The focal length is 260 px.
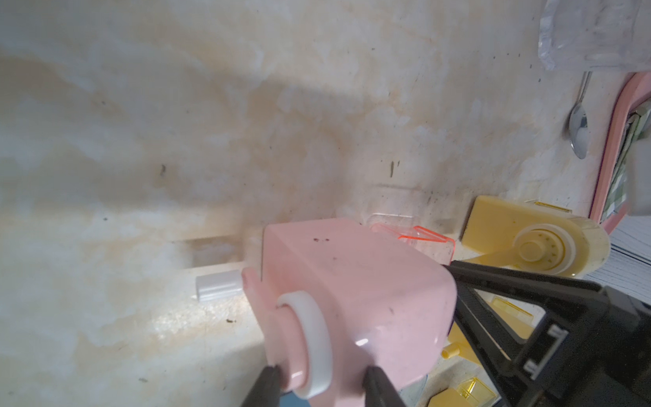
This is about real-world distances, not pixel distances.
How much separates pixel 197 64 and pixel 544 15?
261 millimetres

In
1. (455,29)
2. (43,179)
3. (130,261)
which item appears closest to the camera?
(43,179)

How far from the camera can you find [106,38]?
0.278 feet

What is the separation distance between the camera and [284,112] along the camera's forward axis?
0.412 ft

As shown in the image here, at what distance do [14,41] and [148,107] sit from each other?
0.114ft

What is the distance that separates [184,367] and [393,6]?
0.683 feet

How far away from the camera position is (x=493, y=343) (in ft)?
0.527

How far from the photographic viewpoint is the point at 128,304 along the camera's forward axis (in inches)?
4.30

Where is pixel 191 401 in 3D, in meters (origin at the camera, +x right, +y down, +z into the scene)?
(-0.077, 0.107, 0.141)

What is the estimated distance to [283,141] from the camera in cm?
12.9

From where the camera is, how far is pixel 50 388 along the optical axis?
0.330 ft

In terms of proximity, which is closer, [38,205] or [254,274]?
[38,205]

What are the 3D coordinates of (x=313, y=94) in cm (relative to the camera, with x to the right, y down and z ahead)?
(-0.6, -4.9, 13.2)

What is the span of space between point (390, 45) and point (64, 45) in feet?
0.455

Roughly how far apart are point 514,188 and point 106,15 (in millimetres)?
336

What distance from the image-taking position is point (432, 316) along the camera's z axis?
0.102 m

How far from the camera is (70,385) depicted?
104 millimetres

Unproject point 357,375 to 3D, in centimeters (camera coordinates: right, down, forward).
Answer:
(1.0, 5.4, 8.6)

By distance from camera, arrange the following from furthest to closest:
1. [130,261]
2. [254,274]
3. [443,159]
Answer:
[443,159]
[254,274]
[130,261]

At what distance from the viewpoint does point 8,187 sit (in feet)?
0.261

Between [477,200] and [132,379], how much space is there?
27.2 cm

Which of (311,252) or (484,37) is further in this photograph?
(484,37)

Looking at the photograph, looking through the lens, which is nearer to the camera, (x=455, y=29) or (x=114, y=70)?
(x=114, y=70)
